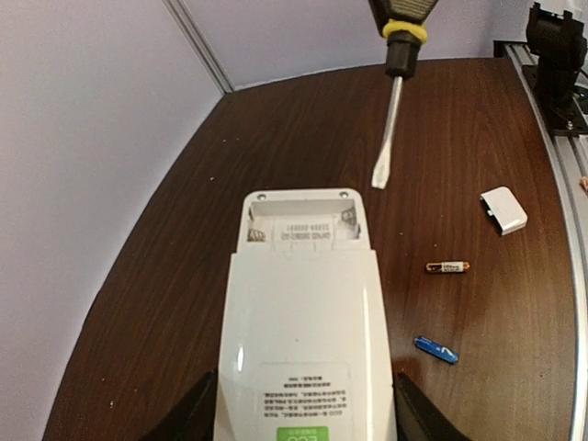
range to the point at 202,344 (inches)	13.7
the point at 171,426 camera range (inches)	2.4
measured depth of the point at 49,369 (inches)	15.8
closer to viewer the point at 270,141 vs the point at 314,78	point at 270,141
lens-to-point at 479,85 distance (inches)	17.1
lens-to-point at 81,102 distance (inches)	18.1
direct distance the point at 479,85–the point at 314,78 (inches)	13.9
